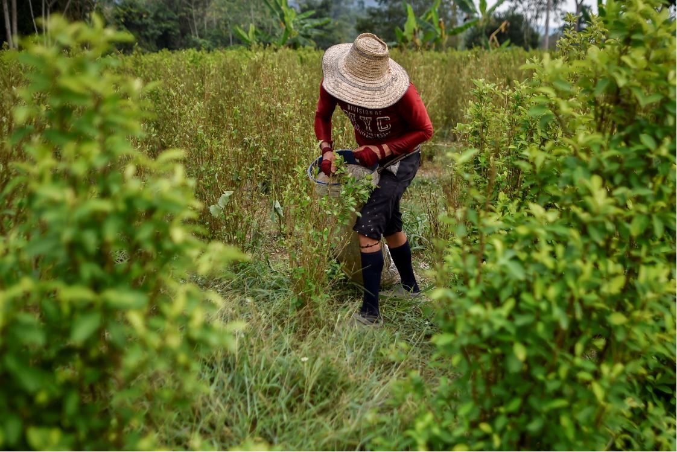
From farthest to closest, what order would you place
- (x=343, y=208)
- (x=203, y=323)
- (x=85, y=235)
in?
(x=343, y=208)
(x=203, y=323)
(x=85, y=235)

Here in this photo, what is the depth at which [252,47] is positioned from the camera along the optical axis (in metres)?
6.60

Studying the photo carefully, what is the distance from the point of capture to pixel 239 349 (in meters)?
2.18

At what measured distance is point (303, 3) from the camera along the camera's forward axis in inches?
1411

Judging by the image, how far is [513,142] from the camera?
2.68 metres

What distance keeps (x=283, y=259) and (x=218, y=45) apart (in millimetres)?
29083

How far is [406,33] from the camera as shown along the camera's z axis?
11.0 meters

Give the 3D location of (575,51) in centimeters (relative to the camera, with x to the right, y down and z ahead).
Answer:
(140, -103, 287)

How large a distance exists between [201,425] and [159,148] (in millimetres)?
3115

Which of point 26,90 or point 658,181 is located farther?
point 658,181

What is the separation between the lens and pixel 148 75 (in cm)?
587

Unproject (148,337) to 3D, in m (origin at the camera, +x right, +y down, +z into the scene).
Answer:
(-0.45, 0.26, 1.16)

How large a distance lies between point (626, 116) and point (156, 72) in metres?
5.56

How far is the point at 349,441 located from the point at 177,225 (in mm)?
1094

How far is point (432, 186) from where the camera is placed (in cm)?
504

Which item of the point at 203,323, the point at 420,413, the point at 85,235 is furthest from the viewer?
the point at 420,413

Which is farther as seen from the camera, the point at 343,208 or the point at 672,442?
the point at 343,208

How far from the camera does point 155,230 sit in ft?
5.13

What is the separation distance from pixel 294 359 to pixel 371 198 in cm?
98

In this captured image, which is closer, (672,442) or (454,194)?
(672,442)

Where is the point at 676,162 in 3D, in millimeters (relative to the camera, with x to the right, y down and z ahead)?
(1113, -211, 1606)

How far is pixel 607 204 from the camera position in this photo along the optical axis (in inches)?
57.1

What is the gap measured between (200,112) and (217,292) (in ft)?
4.92
